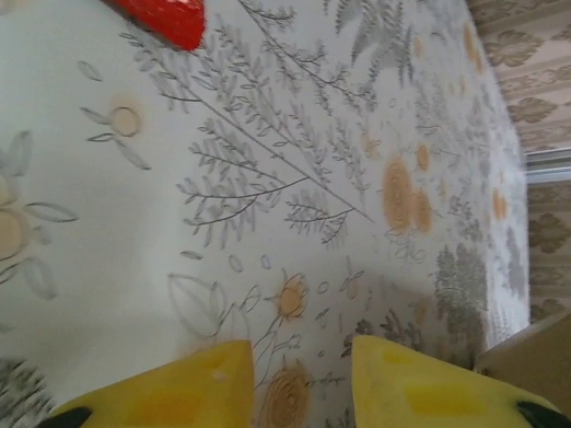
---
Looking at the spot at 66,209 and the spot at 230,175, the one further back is the spot at 230,175.
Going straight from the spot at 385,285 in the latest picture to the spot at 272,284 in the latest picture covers 4 inches.
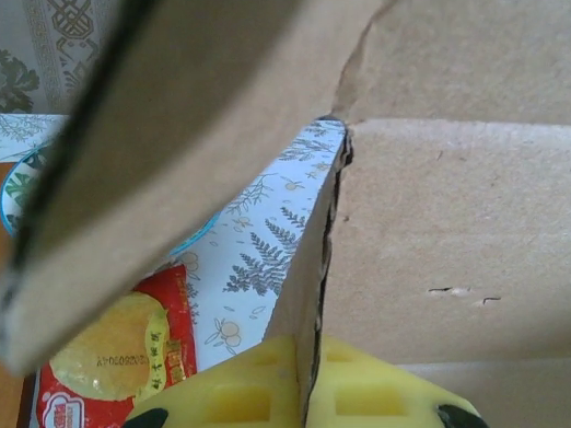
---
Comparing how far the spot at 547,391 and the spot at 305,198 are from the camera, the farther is the spot at 305,198.
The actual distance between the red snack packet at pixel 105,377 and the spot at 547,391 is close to 8 inches.
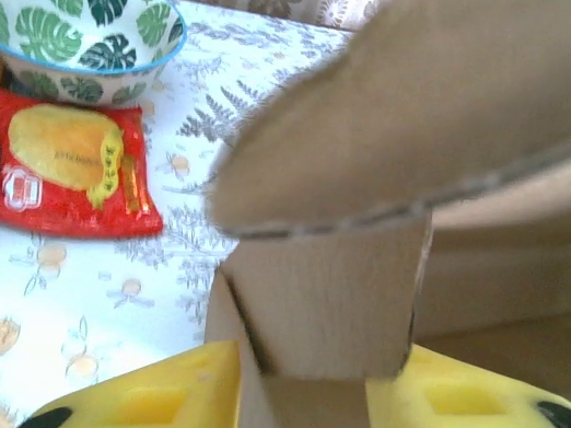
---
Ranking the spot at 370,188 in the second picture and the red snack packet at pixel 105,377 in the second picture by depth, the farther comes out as the red snack packet at pixel 105,377 in the second picture.
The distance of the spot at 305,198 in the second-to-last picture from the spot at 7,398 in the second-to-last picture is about 9 inches.
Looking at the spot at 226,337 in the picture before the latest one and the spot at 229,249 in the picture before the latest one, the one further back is the spot at 229,249 in the picture before the latest one.
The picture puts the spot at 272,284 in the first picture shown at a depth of 6 inches.
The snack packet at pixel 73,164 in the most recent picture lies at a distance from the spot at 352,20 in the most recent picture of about 15 inches.
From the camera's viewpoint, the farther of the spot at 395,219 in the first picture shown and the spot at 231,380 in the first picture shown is the spot at 395,219 in the first picture shown.
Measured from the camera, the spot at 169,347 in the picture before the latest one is 9 inches away.
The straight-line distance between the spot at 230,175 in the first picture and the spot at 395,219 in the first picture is 5 inches.
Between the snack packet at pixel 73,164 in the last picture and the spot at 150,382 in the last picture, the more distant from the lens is the snack packet at pixel 73,164 in the last picture.
